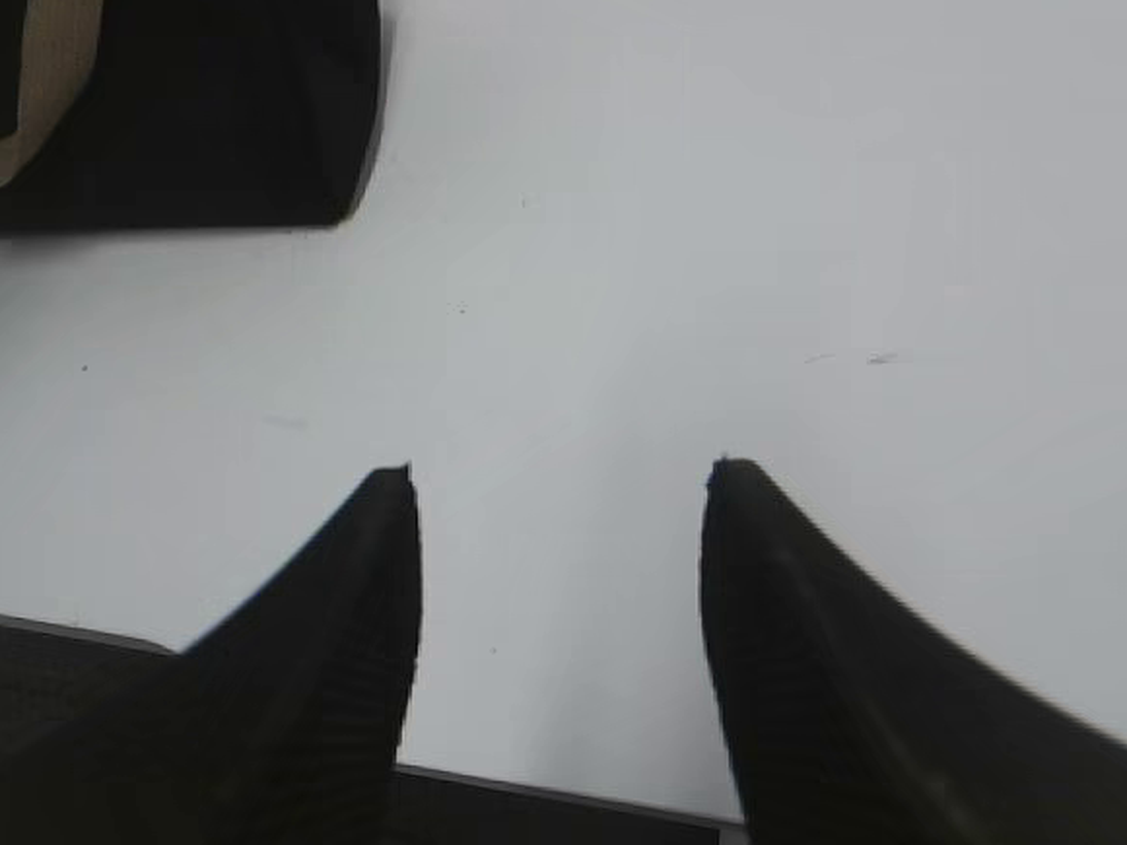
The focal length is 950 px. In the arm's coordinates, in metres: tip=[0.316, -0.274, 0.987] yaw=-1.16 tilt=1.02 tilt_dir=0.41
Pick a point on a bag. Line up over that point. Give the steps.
Bag: at (203, 70)
Where the gripper would land: (560, 806)
Error right in the image ≈ -0.131 m
Error up in the image ≈ 0.241 m
Image right, in the arm's axes = (cos(yaw), sin(yaw)) = (cos(-1.16), sin(-1.16)) = (0.399, -0.917)
Image up, in the arm's axes = (-sin(yaw), cos(yaw)) = (0.917, 0.399)
Move = error right × image right + error up × image up = -0.131 × (0.399, -0.917) + 0.241 × (0.917, 0.399) = (0.169, 0.216) m
New position = tip + move = (0.316, -0.274) + (0.169, 0.216) = (0.485, -0.058) m
Distance to move = √(0.169² + 0.216²) = 0.274 m
Lined up before the move (within 0.02 m)? 0.274 ≥ 0.02, so no
